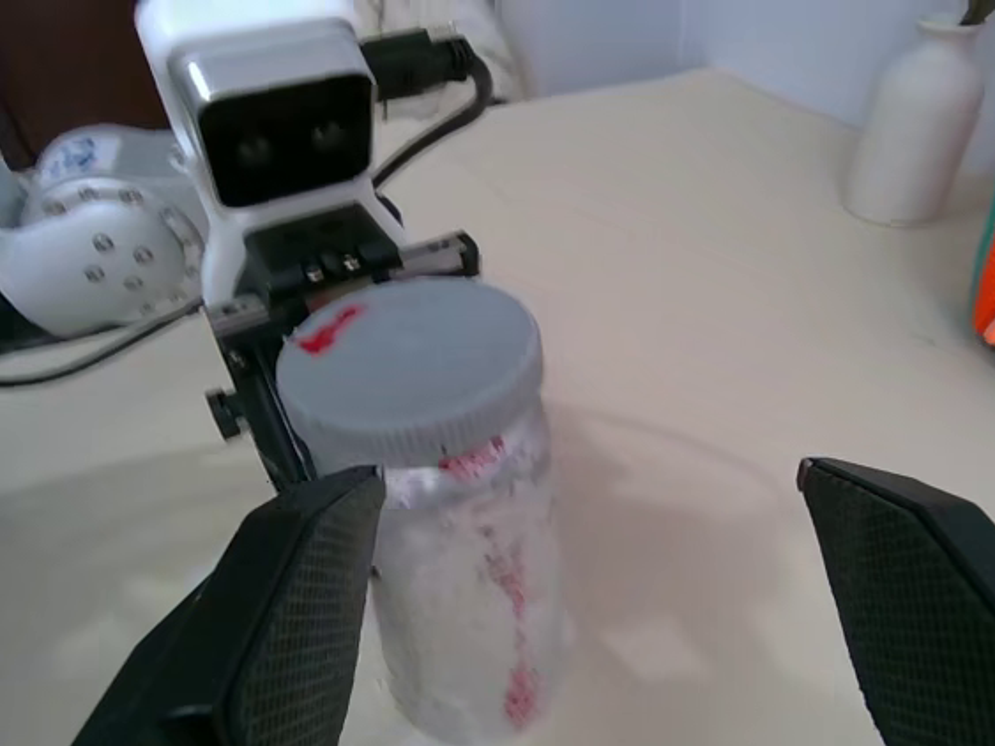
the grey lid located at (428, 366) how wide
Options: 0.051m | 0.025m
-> 0.051m
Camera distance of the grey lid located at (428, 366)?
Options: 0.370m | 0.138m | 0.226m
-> 0.138m
